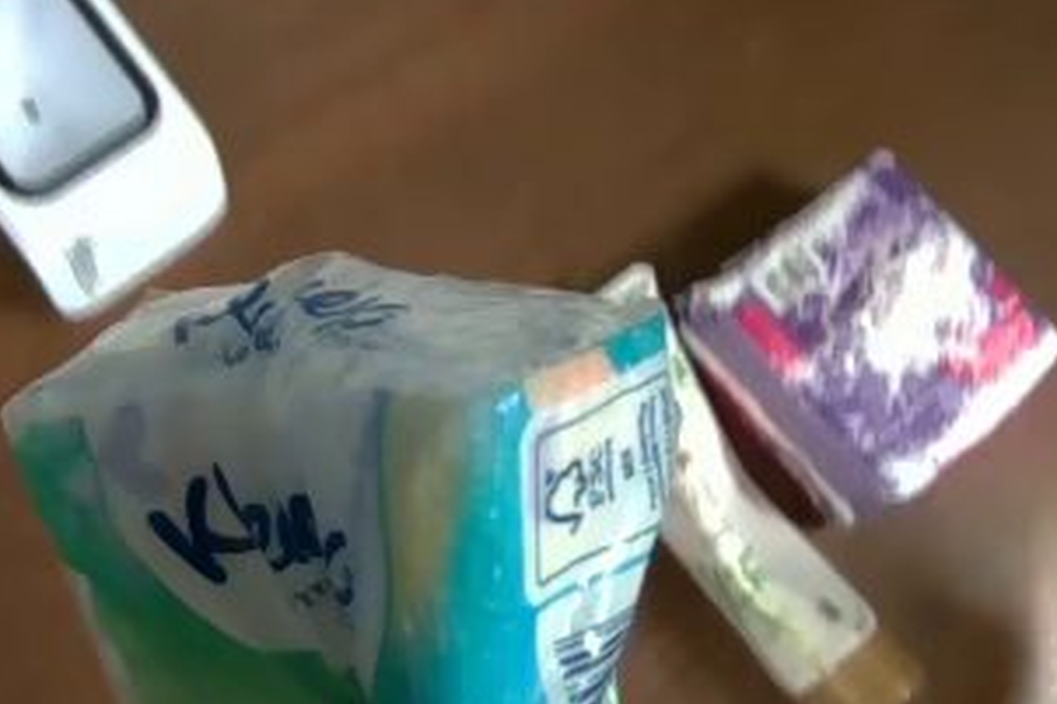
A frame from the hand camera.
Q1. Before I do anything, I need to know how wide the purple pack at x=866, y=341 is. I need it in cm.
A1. Close to 13.0 cm.

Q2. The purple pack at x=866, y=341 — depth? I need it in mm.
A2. The depth is 481 mm.

